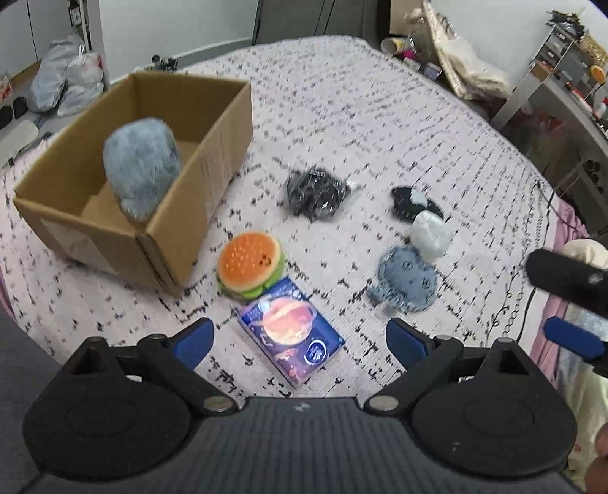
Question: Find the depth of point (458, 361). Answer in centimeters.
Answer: It's 8.0cm away.

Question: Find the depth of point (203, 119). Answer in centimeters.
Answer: It's 28.2cm away.

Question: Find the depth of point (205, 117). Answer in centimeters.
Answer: It's 27.9cm away.

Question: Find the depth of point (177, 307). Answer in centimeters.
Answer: It's 21.6cm away.

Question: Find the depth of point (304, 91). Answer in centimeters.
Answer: It's 40.7cm away.

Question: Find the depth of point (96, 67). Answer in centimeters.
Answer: It's 82.2cm away.

